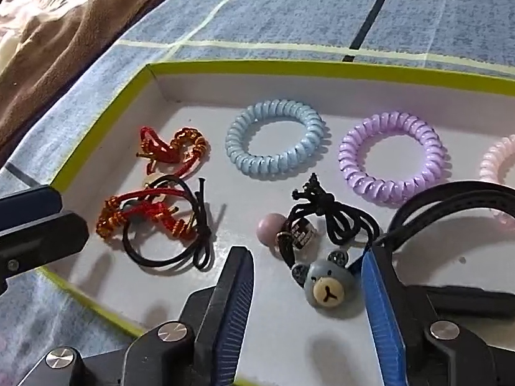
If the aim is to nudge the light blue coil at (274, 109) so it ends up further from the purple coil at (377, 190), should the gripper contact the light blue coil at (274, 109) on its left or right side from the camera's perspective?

right

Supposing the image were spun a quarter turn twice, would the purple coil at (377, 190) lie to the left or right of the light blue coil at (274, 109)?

left

